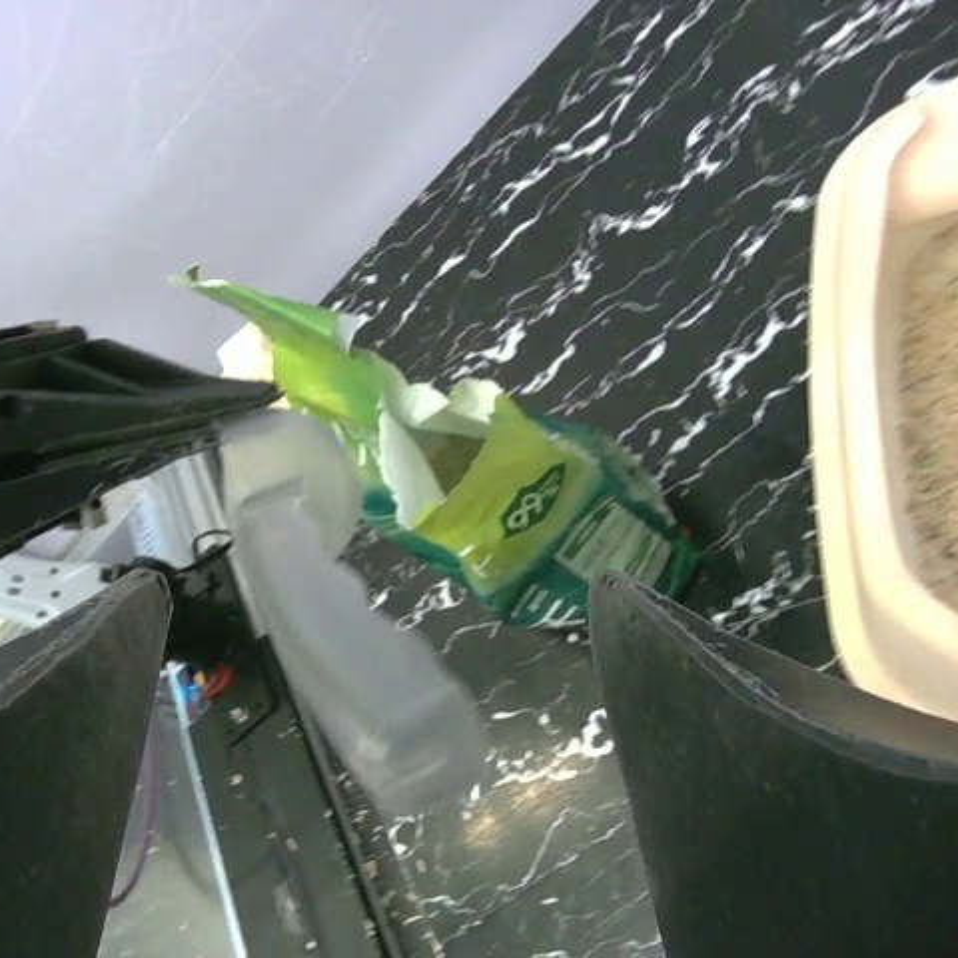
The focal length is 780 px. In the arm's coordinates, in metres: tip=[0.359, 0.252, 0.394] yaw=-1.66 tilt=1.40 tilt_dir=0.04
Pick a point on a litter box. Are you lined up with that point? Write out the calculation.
Litter box: pixel (927, 184)
Going straight down, the gripper lands at: (800, 790)
Gap right in the image: about 0.144 m
Gap up in the image: about 0.271 m
Image right, in the arm's axes = (cos(yaw), sin(yaw)) = (cos(-1.66), sin(-1.66)) = (-0.089, -0.996)
Image up, in the arm's axes = (-sin(yaw), cos(yaw)) = (0.996, -0.089)
Move = gap right * image right + gap up * image up = 0.144 * (-0.089, -0.996) + 0.271 * (0.996, -0.089) = (0.257, -0.168) m
New position = tip + move = (0.359, 0.252) + (0.257, -0.168) = (0.616, 0.084) m
Distance to move = sqrt(0.257^2 + (-0.168)^2) = 0.307 m
Lined up (within 0.02 m)? 0.307 >= 0.02, so no
